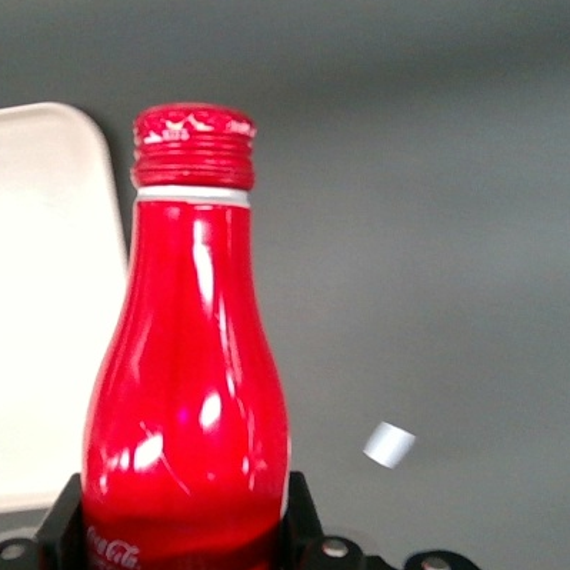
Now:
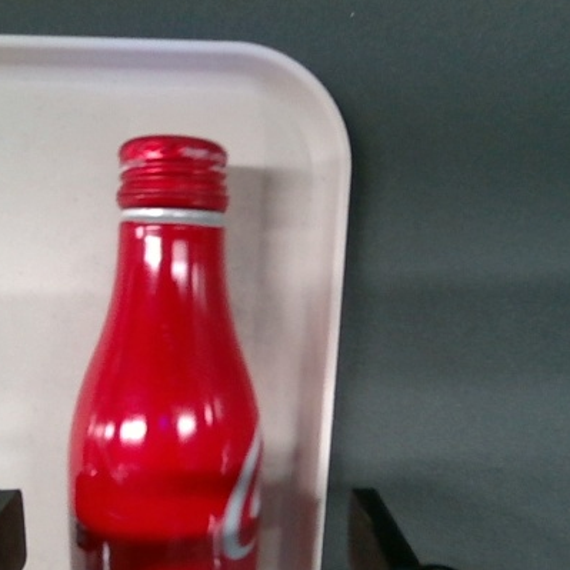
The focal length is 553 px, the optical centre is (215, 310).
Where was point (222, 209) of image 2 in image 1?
moved
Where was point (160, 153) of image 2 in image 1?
moved
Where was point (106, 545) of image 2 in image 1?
moved
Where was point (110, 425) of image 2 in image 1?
moved
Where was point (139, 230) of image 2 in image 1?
moved
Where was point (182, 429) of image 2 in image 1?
moved
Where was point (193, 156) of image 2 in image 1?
moved
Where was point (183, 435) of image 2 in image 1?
moved
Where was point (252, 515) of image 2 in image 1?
moved
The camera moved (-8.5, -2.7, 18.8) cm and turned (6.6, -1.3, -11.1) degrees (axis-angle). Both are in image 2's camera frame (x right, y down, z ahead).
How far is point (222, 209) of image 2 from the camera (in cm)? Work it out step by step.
Match in image 1: it moved, so can't triangulate
Depth by eye ≈ 14.8 cm
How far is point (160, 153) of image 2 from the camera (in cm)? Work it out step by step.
Match in image 1: it moved, so can't triangulate
Depth by eye ≈ 14.0 cm
